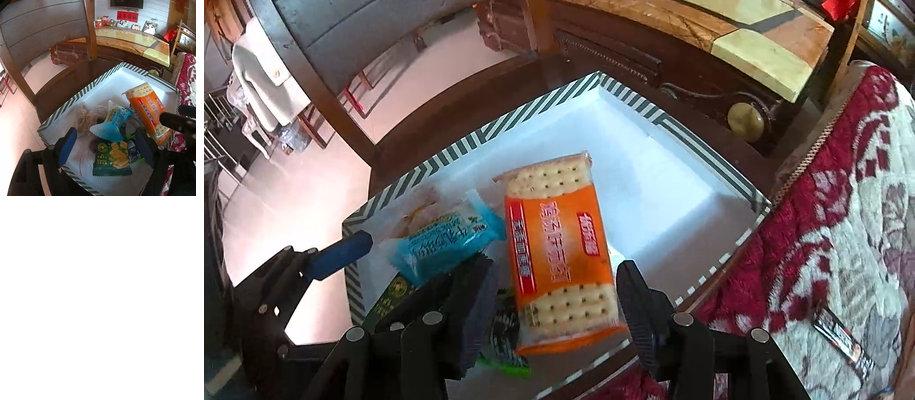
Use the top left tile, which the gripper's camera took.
<question>Which of the two, the point at (x=136, y=64) or the dark wooden chair seat near (x=71, y=78), is further from the camera?</question>
<answer>the point at (x=136, y=64)</answer>
<question>Can you tell me whether the blue packet near (x=111, y=122) or the orange cracker pack near (x=148, y=110) is closer to the camera?</question>
<answer>the blue packet</answer>
<question>Estimate the real-world distance between the orange cracker pack near (x=148, y=110) and the dark wooden chair seat near (x=71, y=78).</question>
<answer>roughly 10.4 inches</answer>
<question>Please tell me the depth of the point at (x=149, y=71) as seen from the camera.</question>
<answer>roughly 19.3 inches</answer>
<question>What is the depth value of the green cracker packet near (x=113, y=158)?</question>
<answer>roughly 4.0 inches</answer>
<question>Which of the point at (x=102, y=46) and the point at (x=80, y=167) is the camera farther from?</question>
<answer>the point at (x=102, y=46)</answer>
